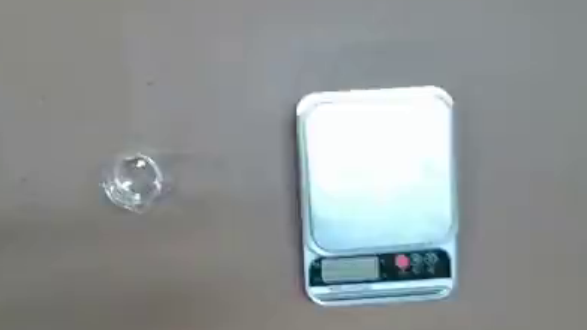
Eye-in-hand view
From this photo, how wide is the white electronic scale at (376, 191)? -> 5.8 in
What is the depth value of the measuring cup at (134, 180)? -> 22.3 in
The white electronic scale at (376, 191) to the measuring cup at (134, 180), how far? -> 9.1 in
